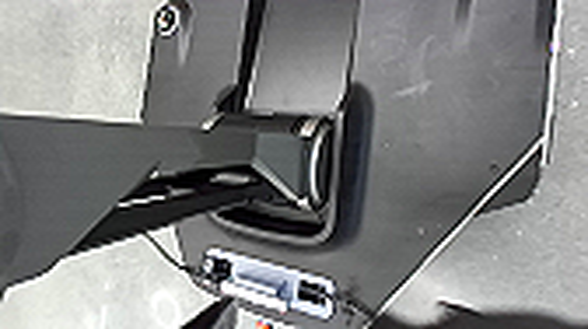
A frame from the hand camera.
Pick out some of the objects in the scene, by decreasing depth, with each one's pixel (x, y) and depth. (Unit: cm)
1. dark gray metal panel: [180, 92]; 58.3 cm
2. dark gray metal panel: [302, 64]; 51.8 cm
3. dark gray metal panel: [453, 96]; 38.4 cm
4. dark gray metal panel: [61, 180]; 16.0 cm

